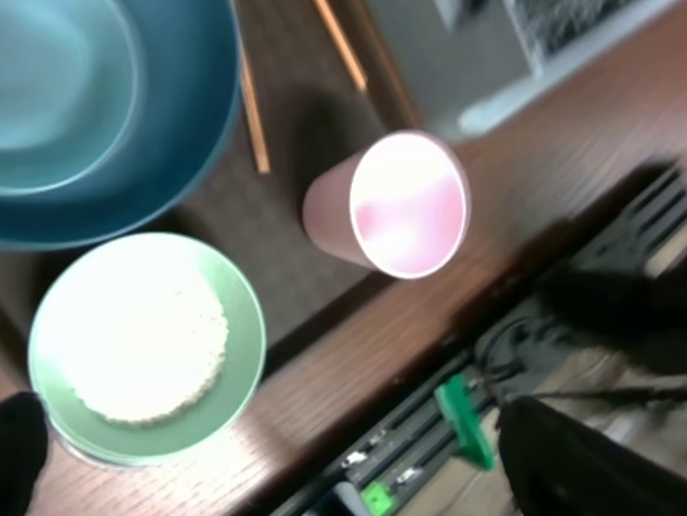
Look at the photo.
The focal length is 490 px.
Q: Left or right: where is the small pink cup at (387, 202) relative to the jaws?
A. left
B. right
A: B
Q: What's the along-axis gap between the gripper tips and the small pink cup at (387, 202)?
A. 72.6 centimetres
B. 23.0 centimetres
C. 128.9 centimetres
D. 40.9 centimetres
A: B
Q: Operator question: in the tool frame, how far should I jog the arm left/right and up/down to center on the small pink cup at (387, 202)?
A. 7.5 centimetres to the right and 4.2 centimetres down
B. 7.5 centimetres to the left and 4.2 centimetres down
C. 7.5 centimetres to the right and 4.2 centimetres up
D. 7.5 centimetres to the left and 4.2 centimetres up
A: A
